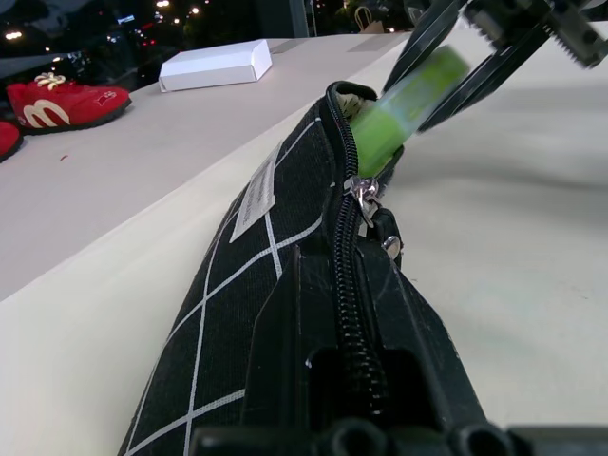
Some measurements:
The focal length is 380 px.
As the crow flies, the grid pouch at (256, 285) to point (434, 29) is 145 mm.
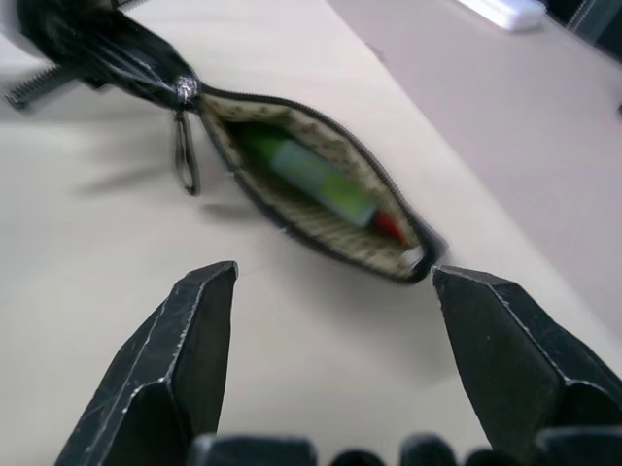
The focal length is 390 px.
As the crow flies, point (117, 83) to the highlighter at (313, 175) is 121 mm.
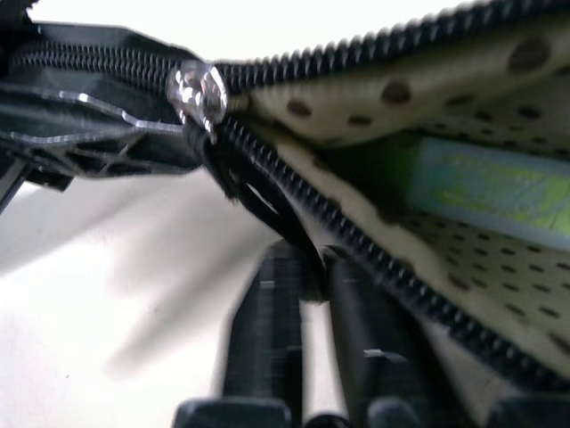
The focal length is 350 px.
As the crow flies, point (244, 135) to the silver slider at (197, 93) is 12 mm.
